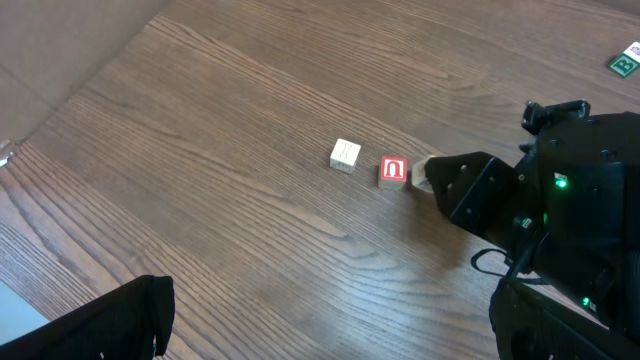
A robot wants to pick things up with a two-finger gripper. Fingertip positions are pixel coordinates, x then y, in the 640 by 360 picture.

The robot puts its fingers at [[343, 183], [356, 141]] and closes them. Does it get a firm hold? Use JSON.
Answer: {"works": true}

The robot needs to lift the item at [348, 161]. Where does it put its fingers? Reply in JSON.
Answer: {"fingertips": [[326, 153], [363, 166]]}

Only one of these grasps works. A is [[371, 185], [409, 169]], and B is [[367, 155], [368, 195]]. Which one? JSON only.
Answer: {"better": "A", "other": "slips"}

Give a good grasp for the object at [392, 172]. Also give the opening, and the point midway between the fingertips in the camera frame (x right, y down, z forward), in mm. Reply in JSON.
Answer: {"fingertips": [[369, 173], [410, 178]], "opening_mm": 52, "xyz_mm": [87, -6, 410]}

